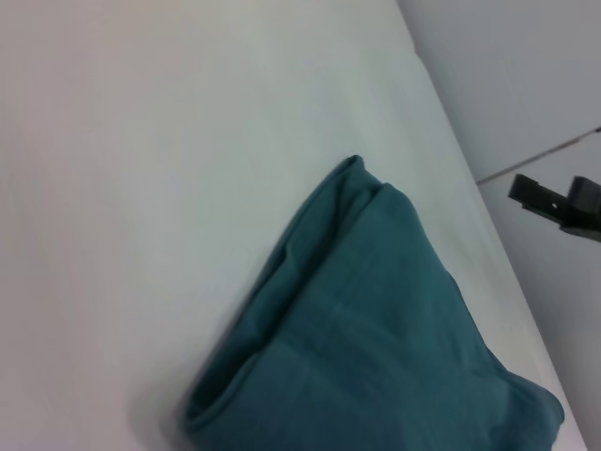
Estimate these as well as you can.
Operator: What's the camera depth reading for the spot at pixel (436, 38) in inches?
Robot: 33.2 in
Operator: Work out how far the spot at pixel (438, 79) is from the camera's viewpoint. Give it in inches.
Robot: 33.3 in
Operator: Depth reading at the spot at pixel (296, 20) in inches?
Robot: 18.2 in
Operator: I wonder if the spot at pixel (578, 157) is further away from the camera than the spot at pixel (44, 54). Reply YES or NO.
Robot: YES
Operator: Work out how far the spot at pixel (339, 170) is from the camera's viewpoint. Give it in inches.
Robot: 16.0 in
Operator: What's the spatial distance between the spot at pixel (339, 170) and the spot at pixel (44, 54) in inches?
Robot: 8.9 in
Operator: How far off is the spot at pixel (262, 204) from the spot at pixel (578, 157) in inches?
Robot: 23.7 in
